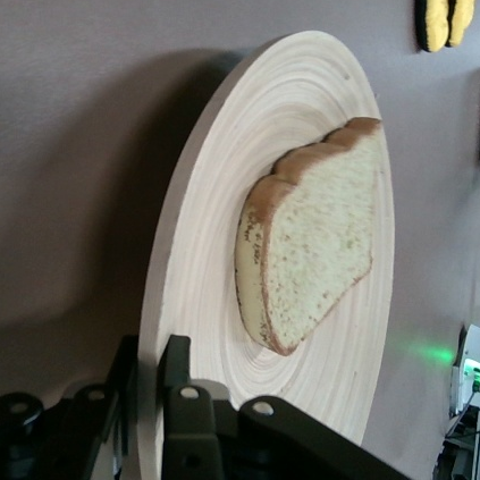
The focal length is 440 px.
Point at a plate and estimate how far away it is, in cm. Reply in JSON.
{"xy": [200, 276], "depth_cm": 19.5}
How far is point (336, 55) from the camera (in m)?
0.242
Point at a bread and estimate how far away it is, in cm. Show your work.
Position in the image: (313, 236)
Edge pixels: (291, 353), (318, 141)
Span in the image = √((318 - 291)² + (353 - 141)²) = 214 px
True span ≈ 12.3 cm
Depth = focal length · true span / span in the image = 440 · 12.3 / 214 = 25.3 cm
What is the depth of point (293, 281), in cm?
24.0
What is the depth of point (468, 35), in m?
0.752
